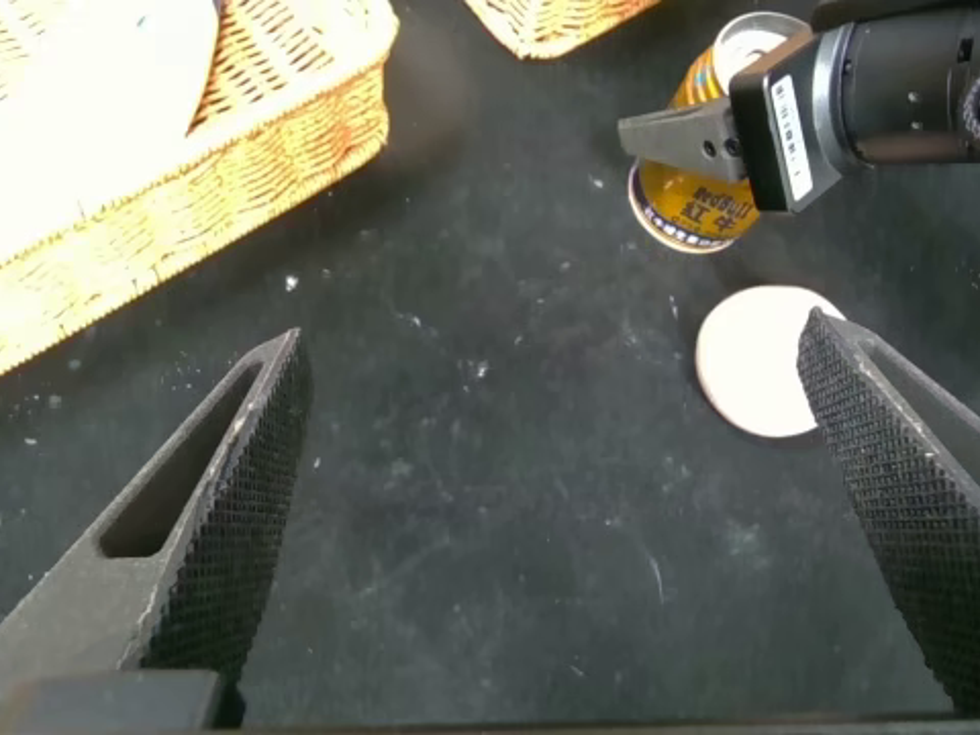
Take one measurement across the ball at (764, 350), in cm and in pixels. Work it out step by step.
Actual size ~ 7.0 cm
Edges: (742, 429), (783, 286)
Size in the image = sqrt((783 - 742)**2 + (429 - 286)**2) = 149 px
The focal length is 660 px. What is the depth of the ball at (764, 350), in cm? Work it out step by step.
Depth = focal length * actual size / size in the image = 660 * 7.0 / 149 = 31.0 cm
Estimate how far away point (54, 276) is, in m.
0.235
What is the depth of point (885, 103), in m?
0.216
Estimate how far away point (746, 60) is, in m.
0.271
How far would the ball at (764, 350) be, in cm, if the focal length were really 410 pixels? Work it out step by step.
Depth = focal length * actual size / size in the image = 410 * 7.0 / 149 = 19.3 cm
